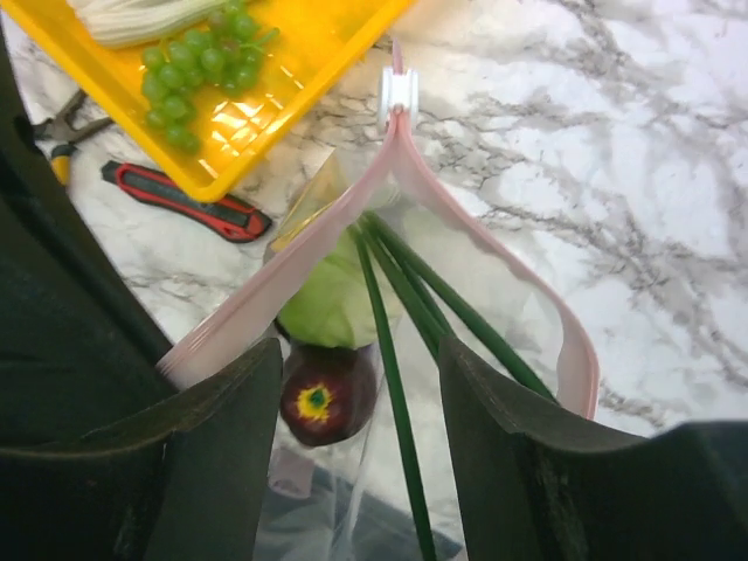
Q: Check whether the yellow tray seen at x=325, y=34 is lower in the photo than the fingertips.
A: no
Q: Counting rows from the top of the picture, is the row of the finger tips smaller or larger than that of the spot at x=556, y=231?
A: larger
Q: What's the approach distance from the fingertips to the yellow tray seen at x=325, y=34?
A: 14.1 in
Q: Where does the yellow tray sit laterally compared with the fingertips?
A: left by 1.5 in
